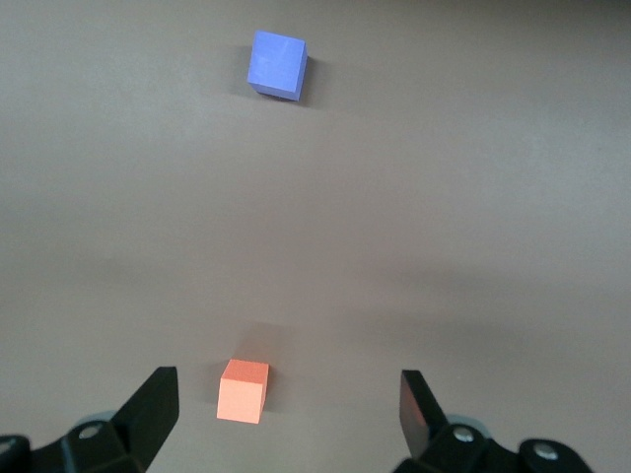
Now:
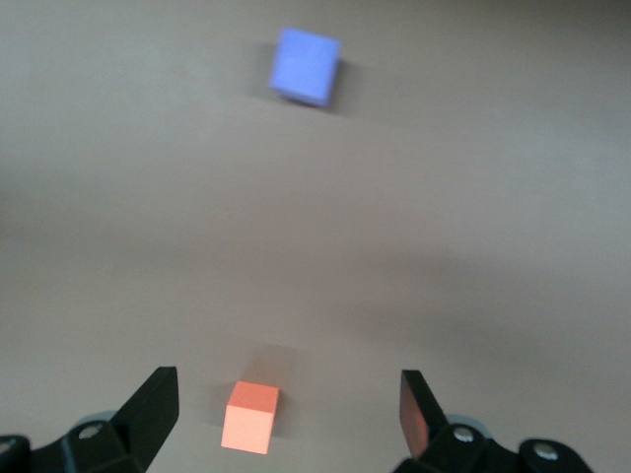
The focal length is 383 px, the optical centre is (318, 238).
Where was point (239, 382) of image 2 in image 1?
[231, 360]
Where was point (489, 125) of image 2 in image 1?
[449, 112]
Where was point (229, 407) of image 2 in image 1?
[222, 380]
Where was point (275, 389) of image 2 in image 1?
[266, 365]
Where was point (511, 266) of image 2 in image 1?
[476, 240]
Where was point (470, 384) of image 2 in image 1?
[446, 352]
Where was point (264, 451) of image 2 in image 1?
[257, 421]
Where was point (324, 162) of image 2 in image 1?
[301, 151]
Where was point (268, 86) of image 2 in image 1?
[246, 83]
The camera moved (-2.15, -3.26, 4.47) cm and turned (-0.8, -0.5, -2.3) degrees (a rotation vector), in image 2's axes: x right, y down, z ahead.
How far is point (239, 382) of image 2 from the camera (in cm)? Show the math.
Same point in image 1: (231, 360)
Lens distortion: small
Corrected for the turn = (231, 360) rotated by (0.8, 0.5, 2.3) degrees = (230, 350)
Disparity in y = 350 − 382 = -32 px
Pixels from centre = 350 − 238 = 112 px
Depth = (focal length × move down − pixels from centre × move ahead) / disparity = (383 × (-3.26) − 112 × 4.47) / (-32) = (-1248.58 − 500.64) / (-32) = -1749.22 / (-32) = 54.7 cm
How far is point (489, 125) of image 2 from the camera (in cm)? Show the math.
Same point in image 1: (449, 112)
Lens distortion: small
Corrected for the turn = (449, 112) rotated by (0.8, 0.5, 2.3) degrees = (458, 111)
Disparity in x = 458 − 489 = -31 px
Pixels from centre = 458 − 318 = 140 px
Depth = (focal length × move right − pixels from centre × move ahead) / disparity = (383 × (-2.15) − 140 × 4.47) / (-31) = (-823.45 − 625.8) / (-31) = -1449.25 / (-31) = 46.8 cm
